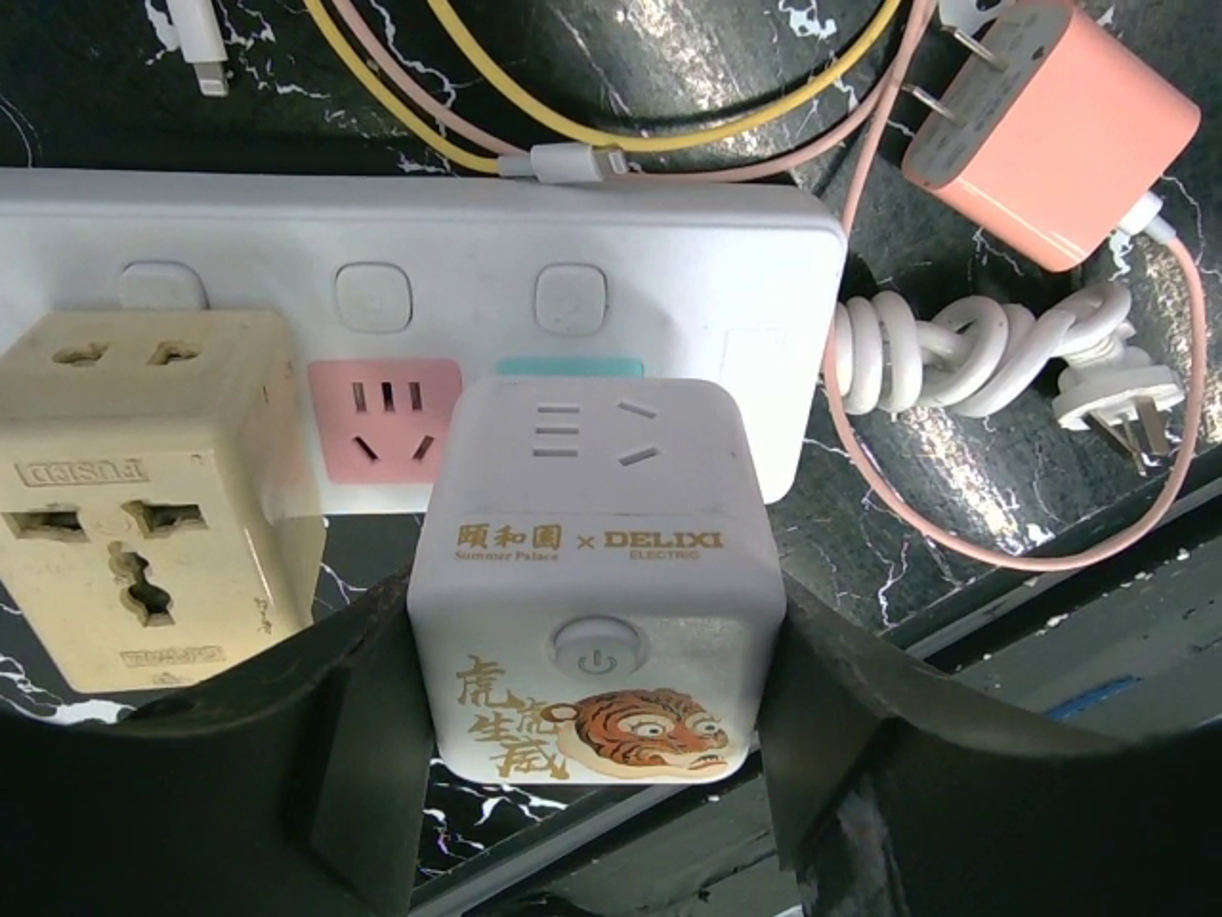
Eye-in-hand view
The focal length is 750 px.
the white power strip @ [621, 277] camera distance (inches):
6.3
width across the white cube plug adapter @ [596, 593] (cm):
5.3
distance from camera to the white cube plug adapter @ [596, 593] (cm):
10.5
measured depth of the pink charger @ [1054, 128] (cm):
15.5
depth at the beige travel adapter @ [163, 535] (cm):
12.9
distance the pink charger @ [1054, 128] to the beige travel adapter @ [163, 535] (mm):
192
